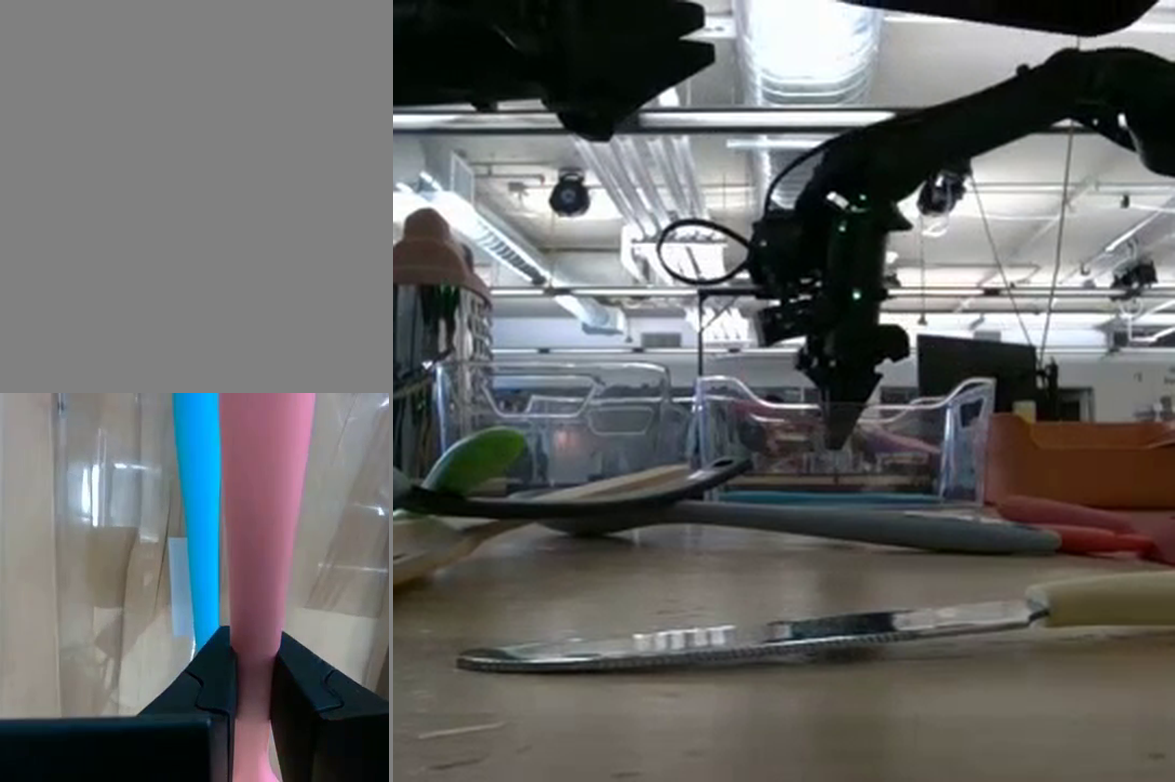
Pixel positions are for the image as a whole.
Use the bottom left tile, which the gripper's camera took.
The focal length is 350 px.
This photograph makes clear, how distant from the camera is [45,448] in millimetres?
146

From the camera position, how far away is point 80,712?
0.574 feet

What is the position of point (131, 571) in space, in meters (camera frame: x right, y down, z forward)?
(-0.028, -0.007, 0.158)

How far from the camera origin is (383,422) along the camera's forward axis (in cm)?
14.4

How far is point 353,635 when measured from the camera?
0.167 m

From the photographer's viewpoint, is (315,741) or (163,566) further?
(163,566)

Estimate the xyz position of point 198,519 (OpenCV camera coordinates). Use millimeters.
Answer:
(2, -28, 146)

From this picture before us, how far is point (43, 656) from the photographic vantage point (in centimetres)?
16.8

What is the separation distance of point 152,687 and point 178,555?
6.6 centimetres

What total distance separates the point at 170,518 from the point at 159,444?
3.0 centimetres

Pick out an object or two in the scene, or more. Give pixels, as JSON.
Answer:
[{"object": "pink utensil", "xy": [262, 513]}]

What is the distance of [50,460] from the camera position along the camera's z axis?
147 mm

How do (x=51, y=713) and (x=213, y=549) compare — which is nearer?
(x=213, y=549)

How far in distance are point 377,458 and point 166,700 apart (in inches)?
5.60

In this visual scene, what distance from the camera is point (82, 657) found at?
0.168 metres

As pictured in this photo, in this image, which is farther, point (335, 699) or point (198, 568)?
point (198, 568)

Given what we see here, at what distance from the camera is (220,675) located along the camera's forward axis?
0.072 meters
